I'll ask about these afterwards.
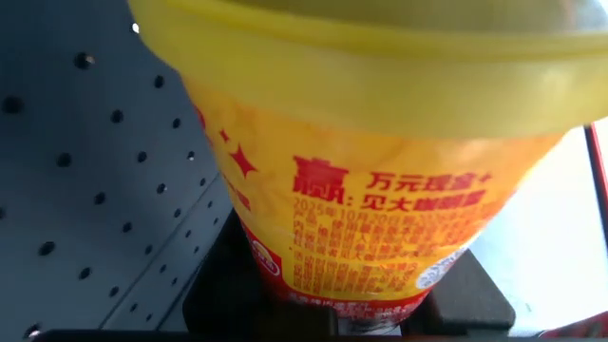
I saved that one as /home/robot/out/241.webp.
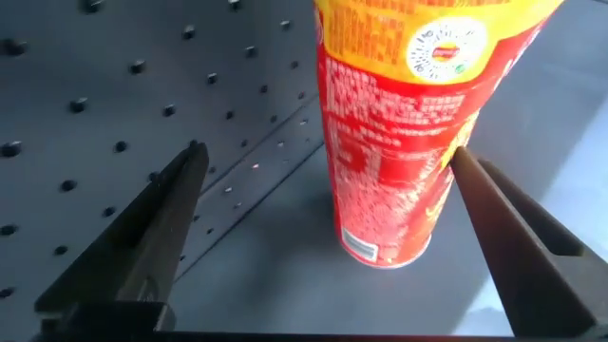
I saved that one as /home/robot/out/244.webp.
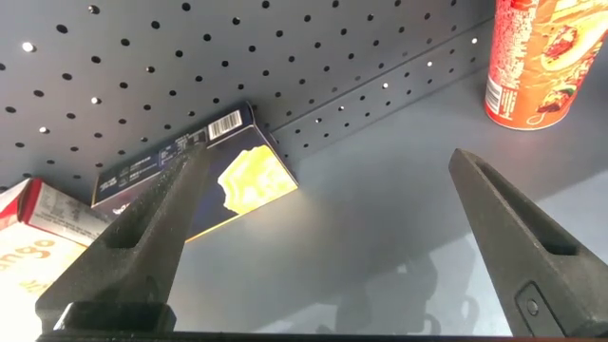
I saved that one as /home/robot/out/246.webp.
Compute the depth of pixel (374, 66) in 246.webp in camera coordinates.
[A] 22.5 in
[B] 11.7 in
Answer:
B
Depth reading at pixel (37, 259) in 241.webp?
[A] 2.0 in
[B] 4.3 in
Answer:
B
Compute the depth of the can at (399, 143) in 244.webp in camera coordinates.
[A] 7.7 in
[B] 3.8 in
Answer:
B
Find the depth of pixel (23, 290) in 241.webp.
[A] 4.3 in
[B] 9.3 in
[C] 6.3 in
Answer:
A
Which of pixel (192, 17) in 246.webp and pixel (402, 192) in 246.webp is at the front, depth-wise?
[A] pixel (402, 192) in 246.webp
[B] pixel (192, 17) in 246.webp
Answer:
B
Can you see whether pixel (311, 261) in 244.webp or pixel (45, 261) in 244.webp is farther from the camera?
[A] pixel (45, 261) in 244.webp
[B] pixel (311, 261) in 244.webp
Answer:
B
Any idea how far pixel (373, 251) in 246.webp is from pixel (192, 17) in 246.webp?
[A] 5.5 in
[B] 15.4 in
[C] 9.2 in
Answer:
C
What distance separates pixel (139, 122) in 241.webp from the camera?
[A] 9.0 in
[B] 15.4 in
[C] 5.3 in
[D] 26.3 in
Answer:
C
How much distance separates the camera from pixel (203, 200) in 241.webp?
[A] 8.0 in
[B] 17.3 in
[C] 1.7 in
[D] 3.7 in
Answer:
A
